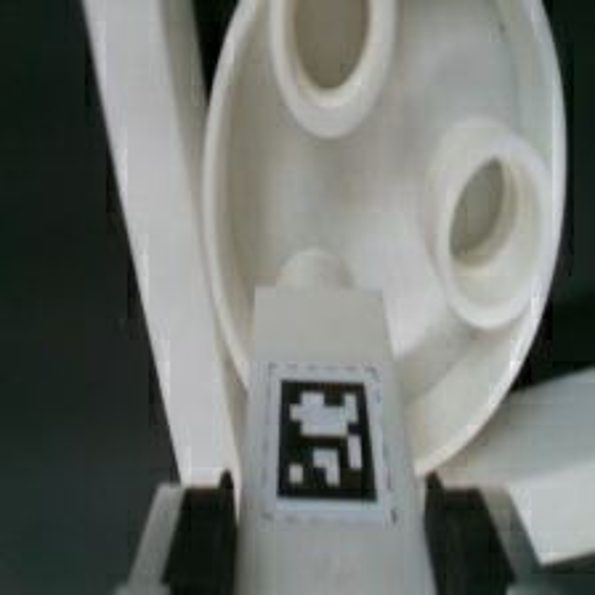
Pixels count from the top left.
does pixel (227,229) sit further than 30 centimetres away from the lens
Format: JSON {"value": false}
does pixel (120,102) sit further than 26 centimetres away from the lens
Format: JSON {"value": false}
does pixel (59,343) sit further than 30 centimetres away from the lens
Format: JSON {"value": false}
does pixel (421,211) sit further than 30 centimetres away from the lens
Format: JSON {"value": false}
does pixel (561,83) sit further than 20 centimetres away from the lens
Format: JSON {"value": false}
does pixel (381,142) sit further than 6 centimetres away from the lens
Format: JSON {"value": true}
